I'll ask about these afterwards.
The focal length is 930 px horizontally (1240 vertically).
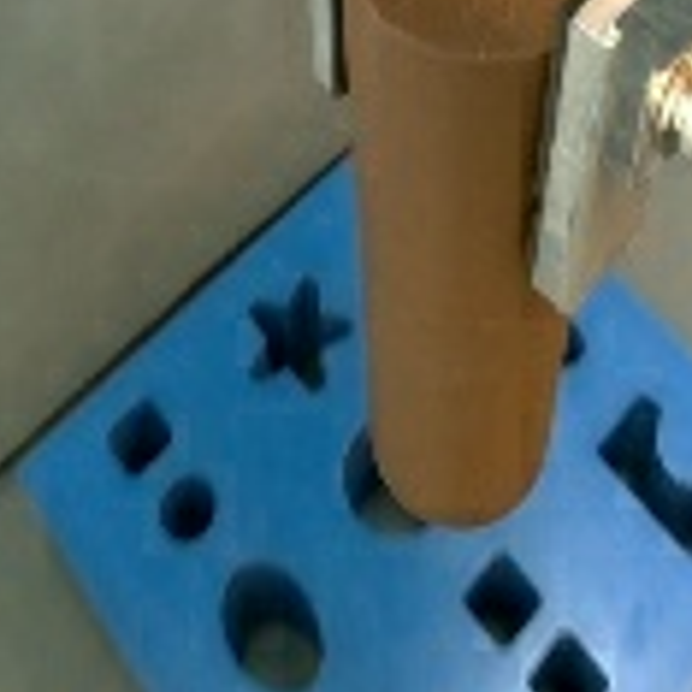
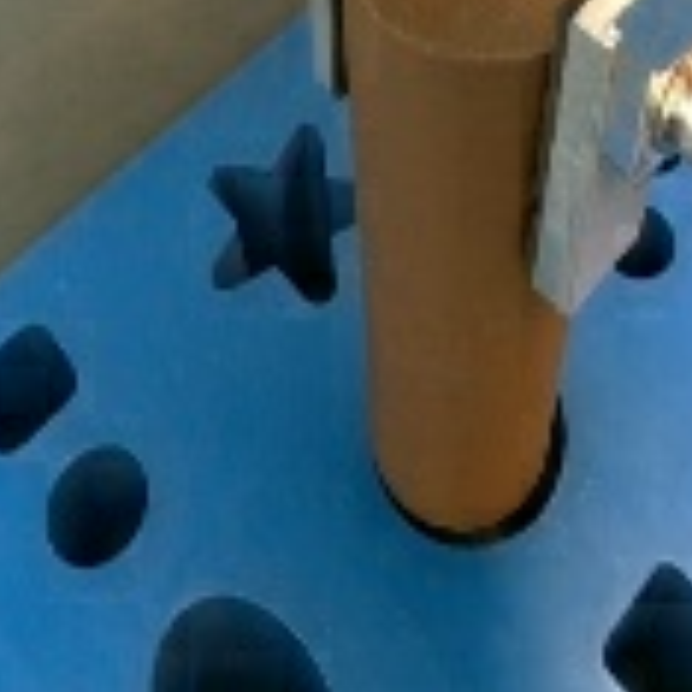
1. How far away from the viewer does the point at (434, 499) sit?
18.7 cm
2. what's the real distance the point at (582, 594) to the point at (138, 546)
9.3 cm
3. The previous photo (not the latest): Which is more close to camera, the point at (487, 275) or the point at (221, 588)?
the point at (487, 275)
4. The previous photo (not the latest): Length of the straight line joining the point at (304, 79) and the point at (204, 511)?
18.9 cm
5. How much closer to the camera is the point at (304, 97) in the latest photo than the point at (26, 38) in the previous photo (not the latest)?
16.2 cm
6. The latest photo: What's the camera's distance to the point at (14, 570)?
20.1 cm
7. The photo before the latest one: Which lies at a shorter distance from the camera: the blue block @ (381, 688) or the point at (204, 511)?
the blue block @ (381, 688)
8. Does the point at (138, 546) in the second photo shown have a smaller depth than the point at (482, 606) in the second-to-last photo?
yes
